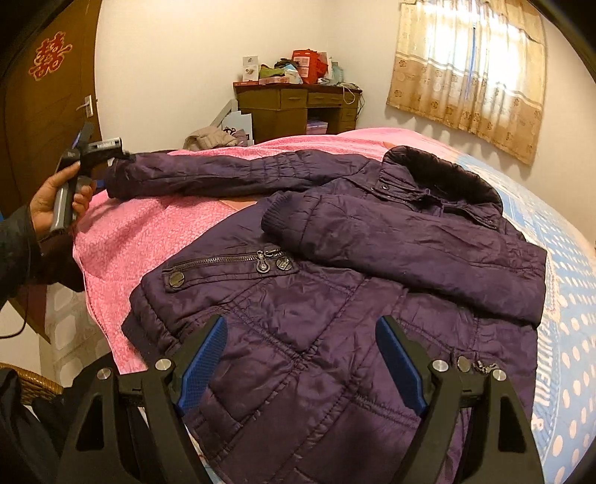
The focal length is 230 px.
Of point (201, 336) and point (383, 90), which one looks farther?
point (383, 90)

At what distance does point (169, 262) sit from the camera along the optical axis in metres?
0.205

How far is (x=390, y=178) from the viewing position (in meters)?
0.388

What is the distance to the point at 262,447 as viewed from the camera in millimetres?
104

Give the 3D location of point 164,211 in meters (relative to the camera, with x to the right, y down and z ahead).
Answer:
(-0.229, -0.074, 0.334)

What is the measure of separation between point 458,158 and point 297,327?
1089mm

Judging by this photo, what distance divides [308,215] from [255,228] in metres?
0.069

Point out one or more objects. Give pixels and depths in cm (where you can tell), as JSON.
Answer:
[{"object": "dark purple padded jacket", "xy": [335, 298], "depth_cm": 19.8}, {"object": "blue dotted sheet", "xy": [559, 261]}, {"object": "pink blanket", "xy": [157, 223], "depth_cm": 31.1}, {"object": "door", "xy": [45, 112]}, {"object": "curtained window", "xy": [469, 67]}, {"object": "wooden desk", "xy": [298, 108], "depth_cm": 146.4}]

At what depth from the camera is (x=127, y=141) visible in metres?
1.128

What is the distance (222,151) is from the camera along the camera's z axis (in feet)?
1.536

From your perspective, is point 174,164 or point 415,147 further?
point 415,147

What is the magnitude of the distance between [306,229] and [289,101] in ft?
5.159

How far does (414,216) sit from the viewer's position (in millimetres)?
262

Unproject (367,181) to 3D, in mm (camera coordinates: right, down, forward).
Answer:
(120, -134, 387)

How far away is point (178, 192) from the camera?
0.354 metres

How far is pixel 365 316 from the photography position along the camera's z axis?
7.19 inches

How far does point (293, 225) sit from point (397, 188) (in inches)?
9.76

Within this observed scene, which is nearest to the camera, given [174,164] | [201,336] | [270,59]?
[201,336]
